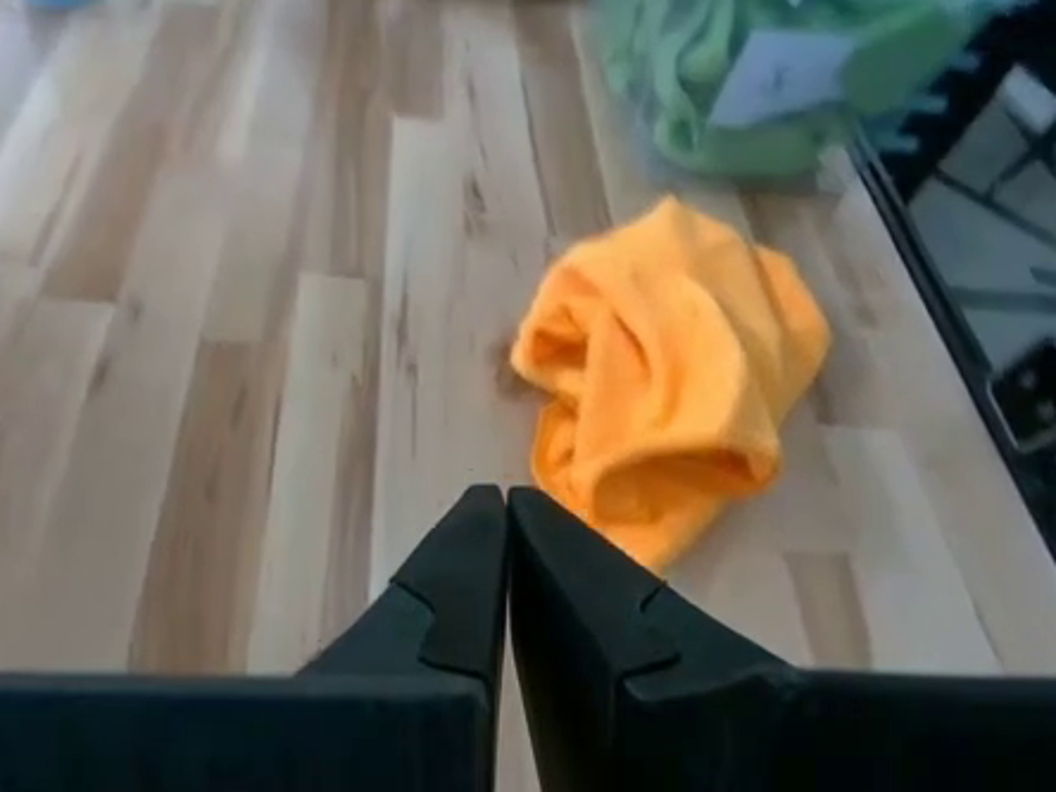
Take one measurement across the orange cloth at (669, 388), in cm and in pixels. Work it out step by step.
Actual span ≈ 13.3 cm
Edges: (524, 315), (781, 444)
Span in the image = √((781 - 524)² + (444 - 315)²) = 288 px
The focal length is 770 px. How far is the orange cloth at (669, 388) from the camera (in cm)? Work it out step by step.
Distance = focal length × actual span / span in the image = 770 × 13.3 / 288 = 35.6 cm
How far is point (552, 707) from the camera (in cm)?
7.8
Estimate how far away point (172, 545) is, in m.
0.311
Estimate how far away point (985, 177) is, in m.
2.108
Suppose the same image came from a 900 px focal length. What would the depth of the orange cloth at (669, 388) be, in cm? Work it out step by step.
Distance = focal length × actual span / span in the image = 900 × 13.3 / 288 = 41.6 cm
